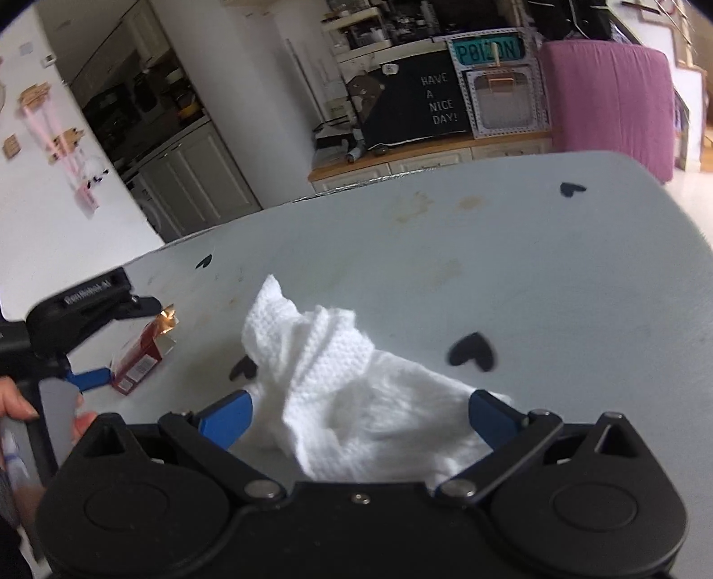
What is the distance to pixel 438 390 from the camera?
12.5 centimetres

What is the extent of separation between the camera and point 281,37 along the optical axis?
173.4 centimetres

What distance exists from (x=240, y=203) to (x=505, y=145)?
1.770 m

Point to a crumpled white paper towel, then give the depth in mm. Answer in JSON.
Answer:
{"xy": [352, 389], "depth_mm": 137}

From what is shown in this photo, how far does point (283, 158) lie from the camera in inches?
76.43

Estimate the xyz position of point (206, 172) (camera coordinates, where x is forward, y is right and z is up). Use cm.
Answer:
(211.9, -106.2, 84.0)

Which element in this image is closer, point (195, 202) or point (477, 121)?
point (477, 121)

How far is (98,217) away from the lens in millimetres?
838

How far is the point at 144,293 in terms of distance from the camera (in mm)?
429

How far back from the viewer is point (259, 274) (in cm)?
32.6

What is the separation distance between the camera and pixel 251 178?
82.32 inches

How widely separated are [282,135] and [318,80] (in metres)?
0.539

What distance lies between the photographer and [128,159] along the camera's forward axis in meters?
2.418

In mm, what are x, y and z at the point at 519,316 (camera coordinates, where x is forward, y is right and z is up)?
(181, 96, -15)

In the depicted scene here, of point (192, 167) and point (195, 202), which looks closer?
point (192, 167)

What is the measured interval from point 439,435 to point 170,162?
8.599 ft

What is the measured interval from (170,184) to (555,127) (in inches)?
101.64

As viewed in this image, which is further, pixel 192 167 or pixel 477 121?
pixel 192 167
